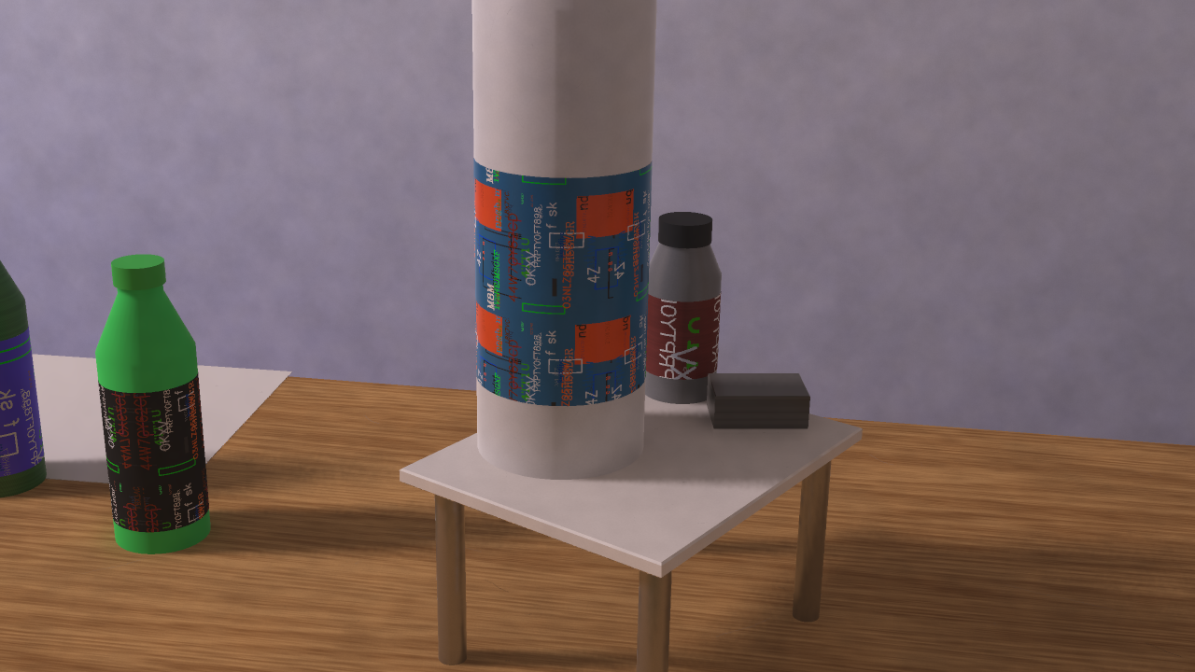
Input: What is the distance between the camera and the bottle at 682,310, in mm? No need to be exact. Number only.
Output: 804
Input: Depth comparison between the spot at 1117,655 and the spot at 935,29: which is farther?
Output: spot at 935,29
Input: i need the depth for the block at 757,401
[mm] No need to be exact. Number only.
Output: 786
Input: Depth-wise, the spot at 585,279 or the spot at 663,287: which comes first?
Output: spot at 585,279
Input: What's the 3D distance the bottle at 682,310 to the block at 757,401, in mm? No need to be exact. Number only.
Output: 66
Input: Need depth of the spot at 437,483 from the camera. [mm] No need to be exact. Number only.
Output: 722
